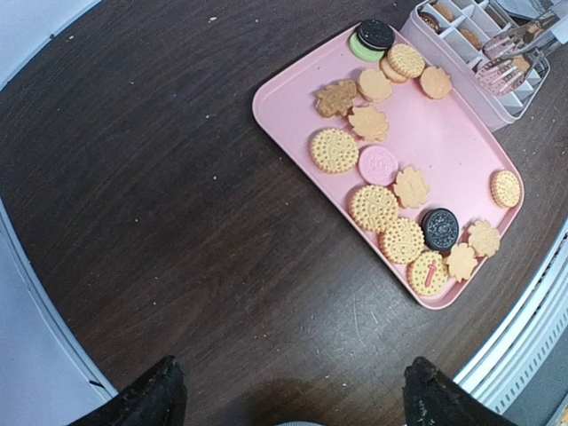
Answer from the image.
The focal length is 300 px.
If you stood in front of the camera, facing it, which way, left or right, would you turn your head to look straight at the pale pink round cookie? left
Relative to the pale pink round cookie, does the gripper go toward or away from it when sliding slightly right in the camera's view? toward
